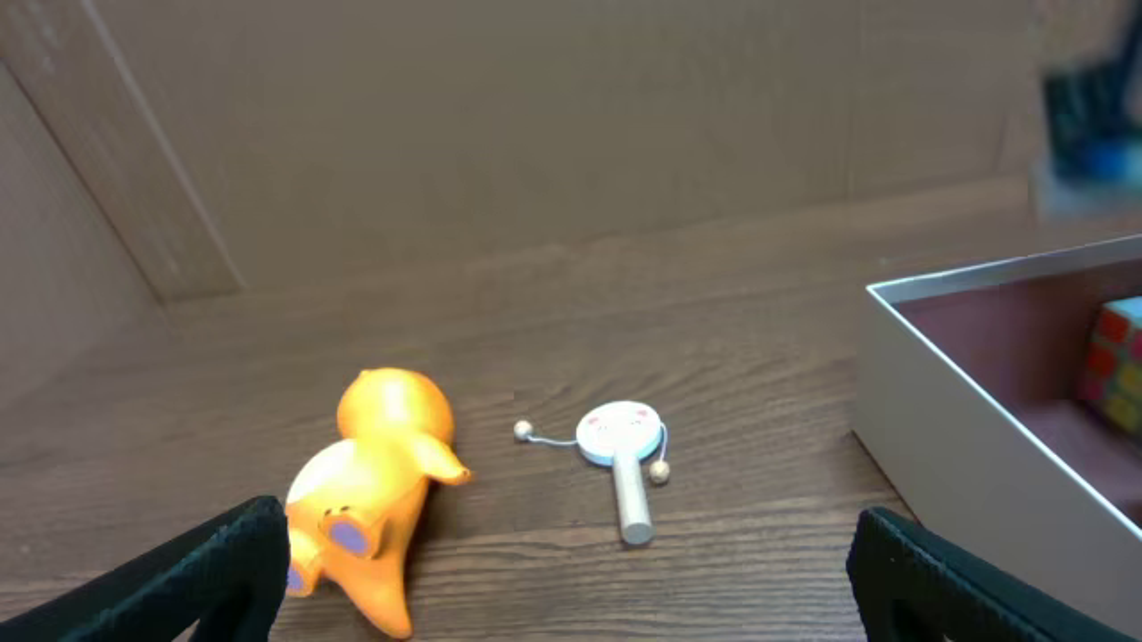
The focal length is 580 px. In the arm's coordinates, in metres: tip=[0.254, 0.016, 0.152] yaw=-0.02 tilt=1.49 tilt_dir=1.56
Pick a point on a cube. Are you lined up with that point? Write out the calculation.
Cube: pixel (1112, 366)
Spot straight below the gripper: below the image
Offset right in the image ≈ 0.253 m
Offset up in the image ≈ 0.172 m
Image right, in the arm's axes = (cos(yaw), sin(yaw)) = (cos(-0.02), sin(-0.02)) = (1.000, -0.020)
Image up, in the arm's axes = (-sin(yaw), cos(yaw)) = (0.020, 1.000)
Move = offset right * image right + offset up * image up = 0.253 * (1.000, -0.020) + 0.172 * (0.020, 1.000) = (0.256, 0.167) m
New position = tip + move = (0.254, 0.016) + (0.256, 0.167) = (0.510, 0.183) m
Length of the move = sqrt(0.256^2 + 0.167^2) = 0.306 m
Lined up (within 0.02 m)? 0.306 >= 0.02, so no
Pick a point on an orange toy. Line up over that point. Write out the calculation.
Orange toy: pixel (359, 489)
Spot straight below the gripper: below the image
Offset right in the image ≈ -0.108 m
Offset up in the image ≈ 0.111 m
Image right, in the arm's axes = (cos(yaw), sin(yaw)) = (cos(-0.02), sin(-0.02)) = (1.000, -0.020)
Image up, in the arm's axes = (-sin(yaw), cos(yaw)) = (0.020, 1.000)
Move = offset right * image right + offset up * image up = -0.108 * (1.000, -0.020) + 0.111 * (0.020, 1.000) = (-0.106, 0.113) m
New position = tip + move = (0.254, 0.016) + (-0.106, 0.113) = (0.148, 0.129) m
Length of the move = sqrt((-0.106)^2 + 0.113^2) = 0.155 m
Already lined up (within 0.02 m)? 0.155 >= 0.02, so no
